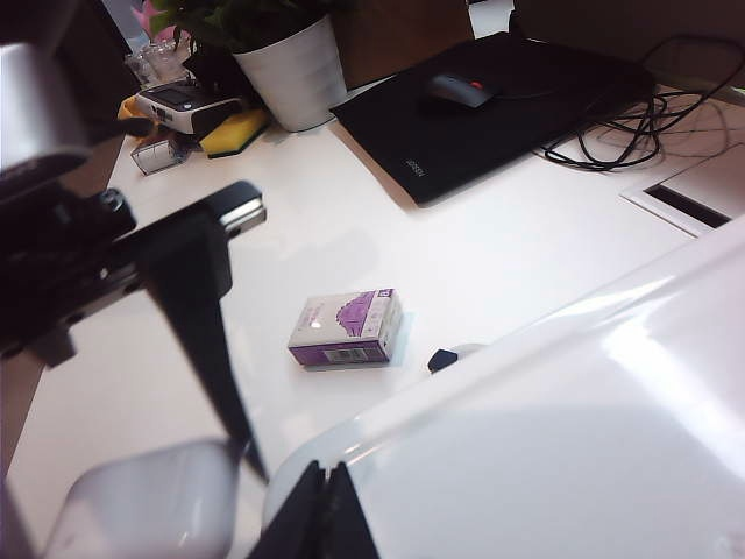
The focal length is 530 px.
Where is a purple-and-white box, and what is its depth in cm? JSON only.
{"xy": [350, 326], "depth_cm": 38.5}
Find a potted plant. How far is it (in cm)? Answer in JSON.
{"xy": [281, 41], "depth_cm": 75.8}
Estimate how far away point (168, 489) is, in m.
0.181
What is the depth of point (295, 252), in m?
0.557
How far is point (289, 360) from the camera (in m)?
0.424
